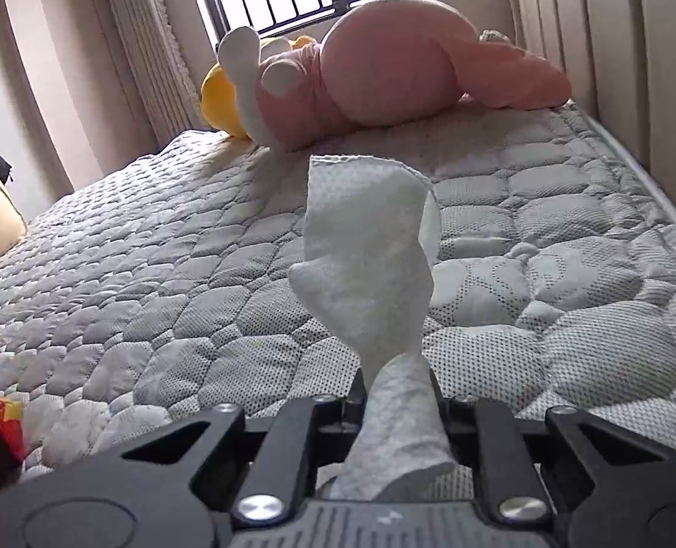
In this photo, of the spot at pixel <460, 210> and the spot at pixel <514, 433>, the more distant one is the spot at pixel <460, 210>.
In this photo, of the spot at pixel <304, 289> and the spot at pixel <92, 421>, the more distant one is the spot at pixel <92, 421>.
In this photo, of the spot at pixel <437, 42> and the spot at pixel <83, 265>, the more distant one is the spot at pixel <83, 265>.
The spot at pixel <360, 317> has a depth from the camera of 5 inches.
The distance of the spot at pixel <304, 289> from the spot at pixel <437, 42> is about 21 inches.
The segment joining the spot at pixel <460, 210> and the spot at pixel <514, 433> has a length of 12 inches.
